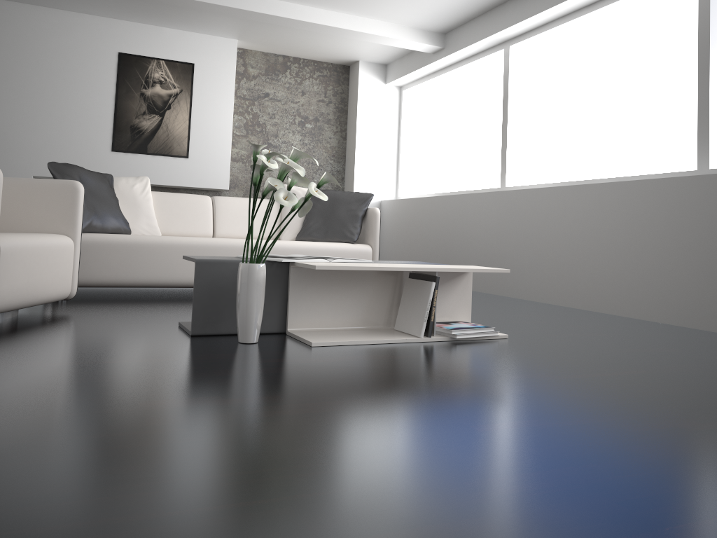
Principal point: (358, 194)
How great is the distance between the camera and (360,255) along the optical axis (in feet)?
14.9

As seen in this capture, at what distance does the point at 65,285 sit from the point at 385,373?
1835mm

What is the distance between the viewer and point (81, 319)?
282 cm

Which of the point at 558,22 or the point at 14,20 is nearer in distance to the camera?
the point at 558,22

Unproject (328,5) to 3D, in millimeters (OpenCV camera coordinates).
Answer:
(-275, -1708, 5574)

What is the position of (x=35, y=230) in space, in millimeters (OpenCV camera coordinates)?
(-1633, 181, 3116)

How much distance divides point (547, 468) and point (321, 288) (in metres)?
1.62

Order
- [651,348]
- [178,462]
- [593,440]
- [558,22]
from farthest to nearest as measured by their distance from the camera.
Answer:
1. [558,22]
2. [651,348]
3. [593,440]
4. [178,462]

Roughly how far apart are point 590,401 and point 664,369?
0.70m

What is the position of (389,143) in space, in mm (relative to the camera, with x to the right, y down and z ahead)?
(373, -610, 7371)

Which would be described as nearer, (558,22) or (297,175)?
(297,175)

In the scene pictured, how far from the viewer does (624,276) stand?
395cm

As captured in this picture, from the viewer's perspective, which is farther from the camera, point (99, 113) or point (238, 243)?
point (99, 113)

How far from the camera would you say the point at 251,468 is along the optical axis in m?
1.14

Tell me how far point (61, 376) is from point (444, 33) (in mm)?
5191

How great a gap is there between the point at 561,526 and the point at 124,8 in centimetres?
597

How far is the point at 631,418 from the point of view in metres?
1.59

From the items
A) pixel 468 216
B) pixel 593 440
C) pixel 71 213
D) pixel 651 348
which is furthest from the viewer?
pixel 468 216

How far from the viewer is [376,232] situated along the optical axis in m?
4.62

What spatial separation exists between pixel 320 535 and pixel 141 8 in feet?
19.0

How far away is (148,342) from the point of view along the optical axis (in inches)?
91.7

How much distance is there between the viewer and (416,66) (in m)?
6.71

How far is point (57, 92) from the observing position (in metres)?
5.93
